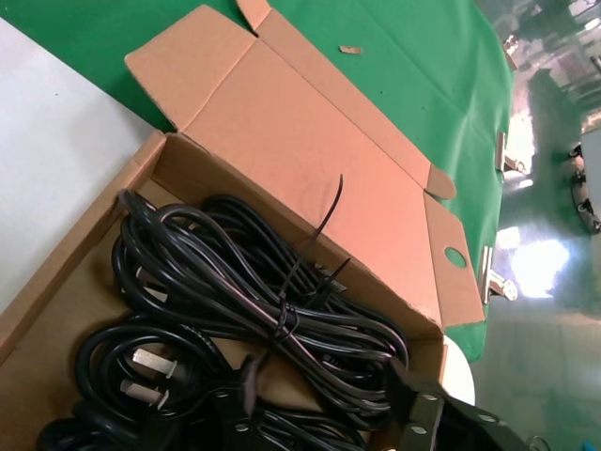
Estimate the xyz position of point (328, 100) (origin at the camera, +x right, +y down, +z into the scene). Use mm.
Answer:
(24, -122, 351)

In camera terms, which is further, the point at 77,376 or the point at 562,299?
the point at 562,299

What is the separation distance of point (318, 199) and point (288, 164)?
0.032 m

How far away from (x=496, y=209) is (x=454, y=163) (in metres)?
0.097

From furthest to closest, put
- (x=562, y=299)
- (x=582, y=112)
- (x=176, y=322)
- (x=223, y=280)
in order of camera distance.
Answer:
(x=582, y=112) → (x=562, y=299) → (x=176, y=322) → (x=223, y=280)

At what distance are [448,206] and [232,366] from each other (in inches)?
12.32

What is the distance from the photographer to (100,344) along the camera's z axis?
185 mm

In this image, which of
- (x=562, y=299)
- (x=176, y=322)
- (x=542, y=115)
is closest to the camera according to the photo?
(x=176, y=322)

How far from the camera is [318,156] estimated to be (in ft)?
0.936

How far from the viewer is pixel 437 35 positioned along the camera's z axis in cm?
52.8

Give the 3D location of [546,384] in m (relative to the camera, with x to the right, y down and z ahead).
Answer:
(1.420, 0.915, 2.122)

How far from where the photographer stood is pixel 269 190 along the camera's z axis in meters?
0.226

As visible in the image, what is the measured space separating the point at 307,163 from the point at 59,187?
0.156 metres

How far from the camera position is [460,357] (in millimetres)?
356

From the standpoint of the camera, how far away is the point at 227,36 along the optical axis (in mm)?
285

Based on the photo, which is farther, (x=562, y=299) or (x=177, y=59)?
(x=562, y=299)

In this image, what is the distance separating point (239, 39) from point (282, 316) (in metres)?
0.227

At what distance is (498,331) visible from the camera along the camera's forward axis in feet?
6.503

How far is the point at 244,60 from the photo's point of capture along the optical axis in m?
0.286

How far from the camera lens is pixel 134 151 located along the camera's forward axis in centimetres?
23.5

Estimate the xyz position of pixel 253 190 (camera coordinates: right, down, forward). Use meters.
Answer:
(-0.030, -0.022, 0.220)

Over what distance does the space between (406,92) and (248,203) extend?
0.309 metres

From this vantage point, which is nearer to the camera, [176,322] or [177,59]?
[176,322]
